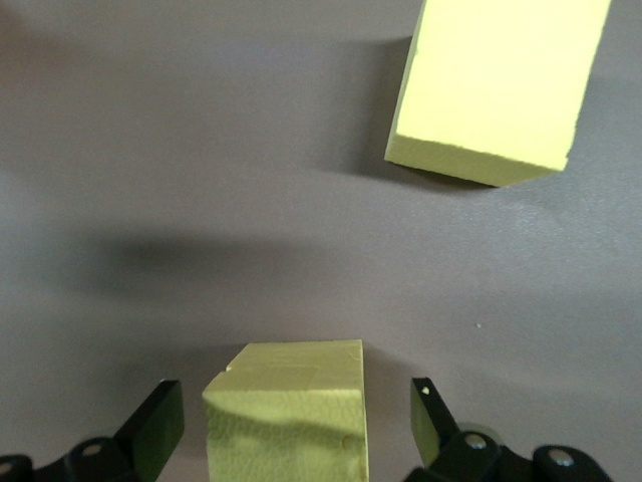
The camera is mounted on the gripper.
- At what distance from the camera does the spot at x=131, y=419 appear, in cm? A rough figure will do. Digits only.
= 12
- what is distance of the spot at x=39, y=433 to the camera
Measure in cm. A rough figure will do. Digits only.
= 22
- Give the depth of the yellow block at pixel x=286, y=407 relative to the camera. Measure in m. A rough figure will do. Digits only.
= 0.14
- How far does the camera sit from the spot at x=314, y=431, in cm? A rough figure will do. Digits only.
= 14
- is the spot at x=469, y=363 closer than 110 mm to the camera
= No
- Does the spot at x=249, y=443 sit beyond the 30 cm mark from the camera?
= No
